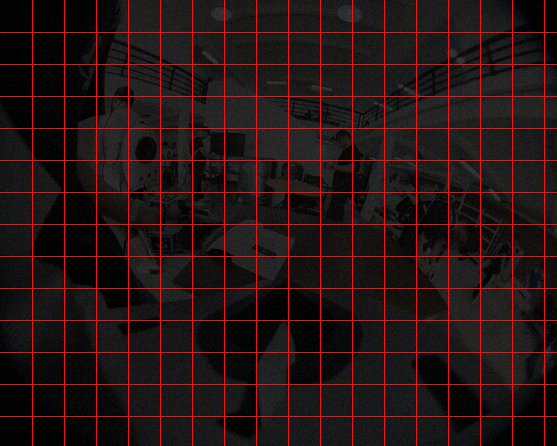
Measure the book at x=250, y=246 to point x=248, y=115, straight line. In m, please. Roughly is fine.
4.6 metres.

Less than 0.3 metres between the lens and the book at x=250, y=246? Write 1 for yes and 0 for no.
0

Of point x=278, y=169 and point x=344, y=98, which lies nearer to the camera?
Point x=278, y=169.

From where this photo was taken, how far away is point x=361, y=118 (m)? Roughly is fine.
4.2 metres.

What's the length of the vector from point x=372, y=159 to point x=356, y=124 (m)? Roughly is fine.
2.4 metres.

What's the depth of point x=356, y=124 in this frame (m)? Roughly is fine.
4.3 metres.

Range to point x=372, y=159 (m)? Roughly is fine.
5.8 metres.

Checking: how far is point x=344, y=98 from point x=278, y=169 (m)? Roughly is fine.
6.8 metres.

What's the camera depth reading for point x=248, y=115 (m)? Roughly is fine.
3.5 metres.

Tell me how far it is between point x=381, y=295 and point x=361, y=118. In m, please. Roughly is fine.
6.6 metres.

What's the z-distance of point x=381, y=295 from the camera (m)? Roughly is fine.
0.4 metres.

